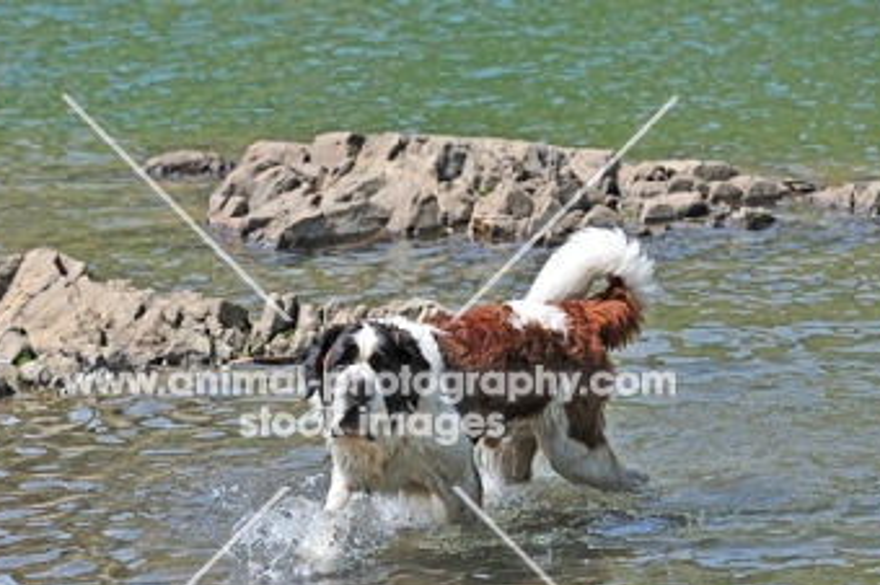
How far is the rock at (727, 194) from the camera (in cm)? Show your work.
Endpoints: (708, 193), (743, 193)
Actual span ≈ 32.0 cm
Apparent span = 743 - 708 = 35 px
Focal length ≈ 2010 px
Distance = focal length * actual span / apparent span = 2010 * 32.0 / 35 = 1837.7 cm
